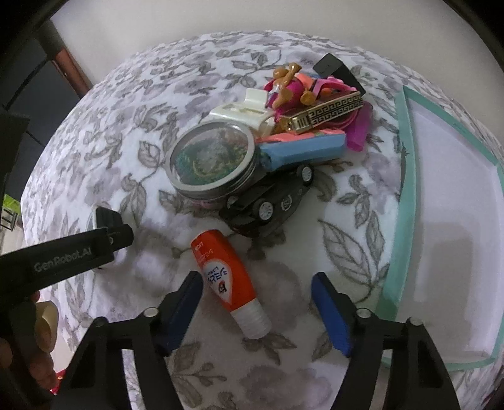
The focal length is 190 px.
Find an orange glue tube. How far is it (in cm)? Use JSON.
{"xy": [223, 269], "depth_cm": 11.3}
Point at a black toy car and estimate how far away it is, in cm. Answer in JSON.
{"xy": [254, 214], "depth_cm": 10.2}
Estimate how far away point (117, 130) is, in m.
0.21
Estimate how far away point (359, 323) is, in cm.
6.4
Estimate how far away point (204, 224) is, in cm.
14.7
